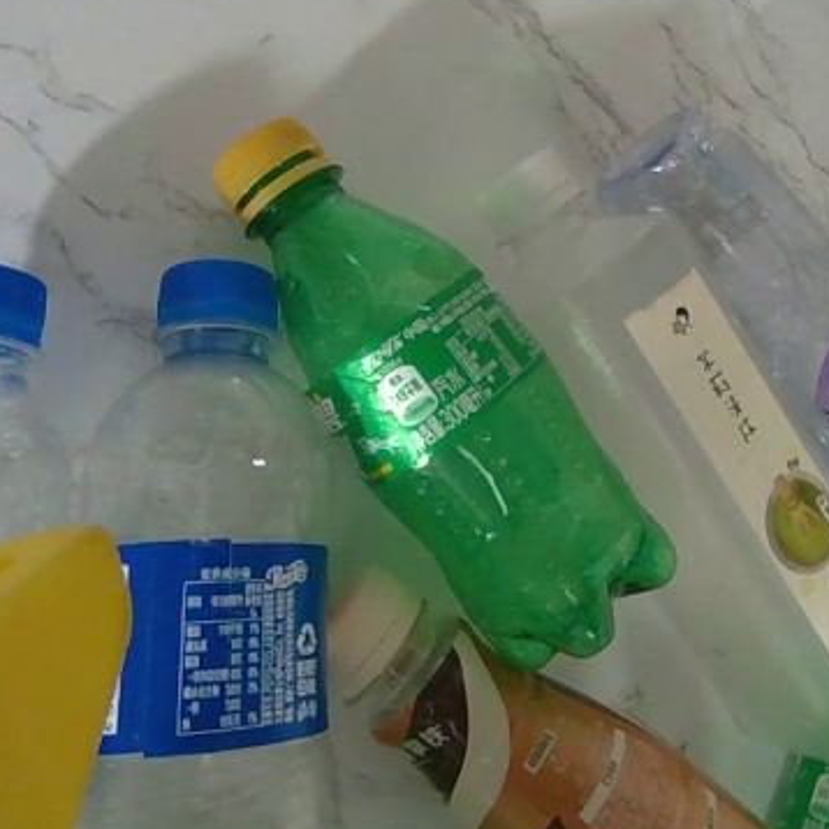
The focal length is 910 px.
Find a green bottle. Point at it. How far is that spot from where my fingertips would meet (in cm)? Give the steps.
Where the fingertips would meet: pixel (515, 579), depth ≈ 9.5 cm
Green bottle: pixel (452, 429), depth ≈ 22.2 cm
Forward = object depth - fingertip depth = 22.2 - 9.5 = 12.7 cm
Right of the fingertips ≈ -1.4 cm
Down from the fingertips ≈ 0.3 cm
Straight-line distance = √(forward² + right² + down²) = √(12.7² + (-1.4)² + 0.3²) = 12.8 cm
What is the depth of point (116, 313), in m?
0.248
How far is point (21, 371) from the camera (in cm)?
21.1
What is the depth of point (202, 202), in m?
0.264
